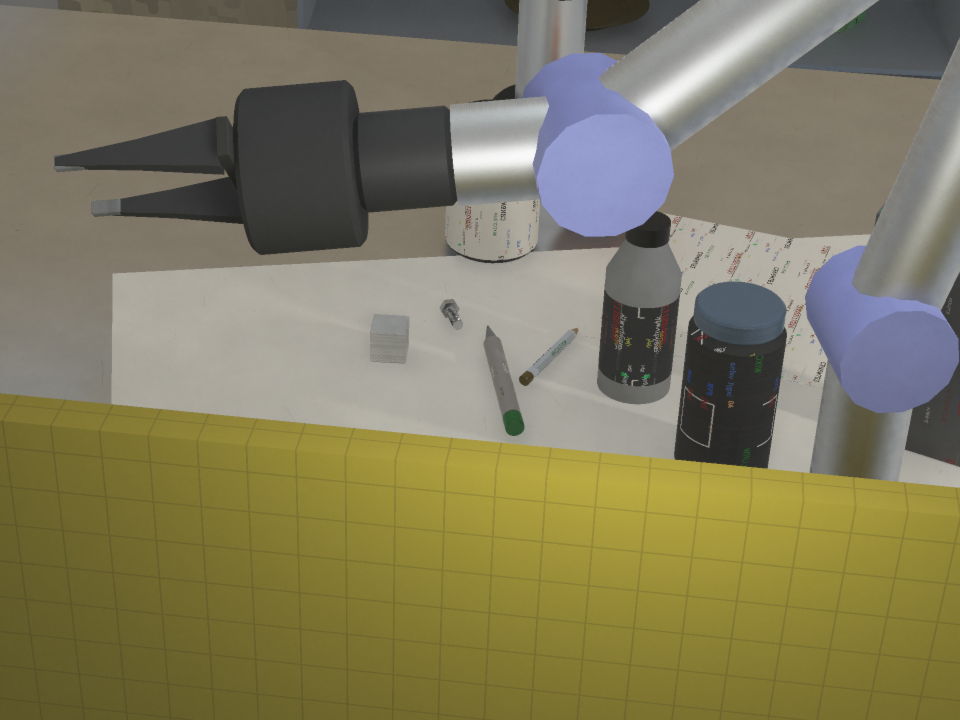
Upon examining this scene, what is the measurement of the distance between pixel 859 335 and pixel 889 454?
0.098 m

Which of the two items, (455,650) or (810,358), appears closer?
(455,650)

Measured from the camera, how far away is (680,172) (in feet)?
5.161

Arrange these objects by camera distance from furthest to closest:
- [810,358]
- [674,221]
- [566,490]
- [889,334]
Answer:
[674,221] > [810,358] > [889,334] > [566,490]

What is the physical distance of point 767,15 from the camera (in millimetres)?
874

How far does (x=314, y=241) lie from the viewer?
2.973 ft

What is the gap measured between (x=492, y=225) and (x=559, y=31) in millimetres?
226

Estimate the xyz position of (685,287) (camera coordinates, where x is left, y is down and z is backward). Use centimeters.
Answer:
(-15.9, -5.6, -140.6)

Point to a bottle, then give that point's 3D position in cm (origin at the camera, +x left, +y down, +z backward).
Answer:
(640, 315), at (-10.8, -3.0, -122.9)

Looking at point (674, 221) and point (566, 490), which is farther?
point (674, 221)

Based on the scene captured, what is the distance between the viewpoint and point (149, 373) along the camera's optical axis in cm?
128.0

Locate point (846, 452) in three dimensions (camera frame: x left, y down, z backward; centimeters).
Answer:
(-21.2, 5.3, -105.1)

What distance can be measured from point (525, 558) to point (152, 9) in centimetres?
328.6

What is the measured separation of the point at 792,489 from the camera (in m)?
0.746

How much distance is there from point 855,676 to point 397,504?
0.694 ft

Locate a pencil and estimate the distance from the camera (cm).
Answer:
(548, 357), 130.1 cm

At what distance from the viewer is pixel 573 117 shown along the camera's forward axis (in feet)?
2.867

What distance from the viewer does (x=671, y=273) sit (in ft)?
4.017

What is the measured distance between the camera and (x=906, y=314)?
0.984 m
